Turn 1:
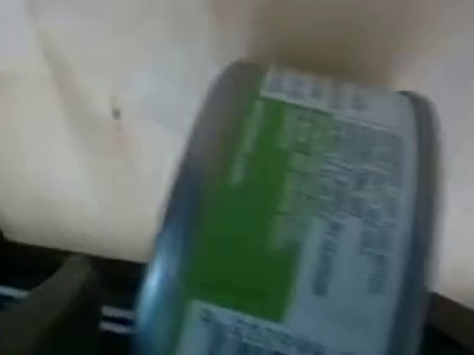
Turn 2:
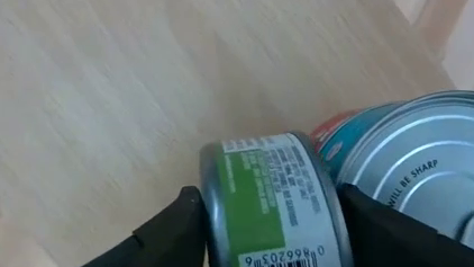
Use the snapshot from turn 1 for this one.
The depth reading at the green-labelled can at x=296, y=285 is 6.9 centimeters.
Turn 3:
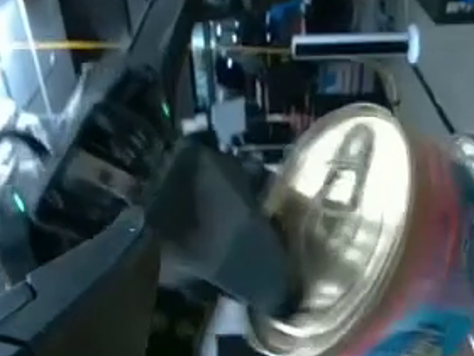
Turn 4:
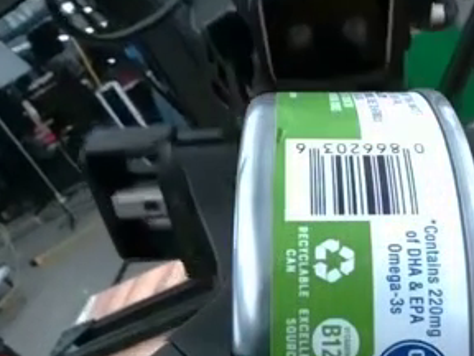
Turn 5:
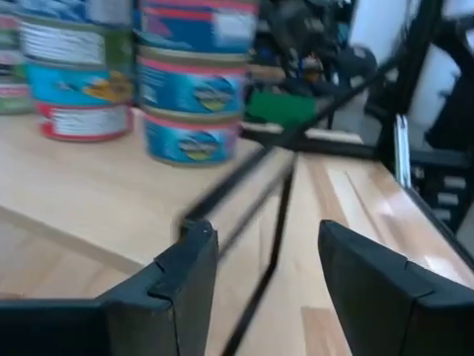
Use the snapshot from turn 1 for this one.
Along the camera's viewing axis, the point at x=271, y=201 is 7.3 centimeters out.
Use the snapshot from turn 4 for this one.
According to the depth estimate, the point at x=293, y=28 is 18.3 centimeters from the camera.
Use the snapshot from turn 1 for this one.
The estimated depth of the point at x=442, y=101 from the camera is 11.7 centimeters.
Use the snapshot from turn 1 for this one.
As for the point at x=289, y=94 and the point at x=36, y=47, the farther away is the point at x=36, y=47.
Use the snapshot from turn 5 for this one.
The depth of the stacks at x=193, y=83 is 21.7 centimeters.
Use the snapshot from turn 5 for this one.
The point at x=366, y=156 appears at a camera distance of 70.0 centimeters.
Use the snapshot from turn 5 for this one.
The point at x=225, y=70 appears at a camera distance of 22.1 centimeters.
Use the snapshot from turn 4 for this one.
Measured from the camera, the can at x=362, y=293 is 6.7 centimeters away.
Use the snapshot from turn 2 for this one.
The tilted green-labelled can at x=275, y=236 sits 8.3 centimeters from the camera.
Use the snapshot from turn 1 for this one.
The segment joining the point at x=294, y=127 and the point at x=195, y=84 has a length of 5.2 centimeters.
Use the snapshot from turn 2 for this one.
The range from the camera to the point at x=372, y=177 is 10.8 centimeters.
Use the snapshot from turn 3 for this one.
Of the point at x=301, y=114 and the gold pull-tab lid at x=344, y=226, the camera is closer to the gold pull-tab lid at x=344, y=226.
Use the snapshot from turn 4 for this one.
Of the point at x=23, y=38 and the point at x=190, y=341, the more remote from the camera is the point at x=23, y=38.
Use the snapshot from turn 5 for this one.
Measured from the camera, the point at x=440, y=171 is 71.5 centimeters away.
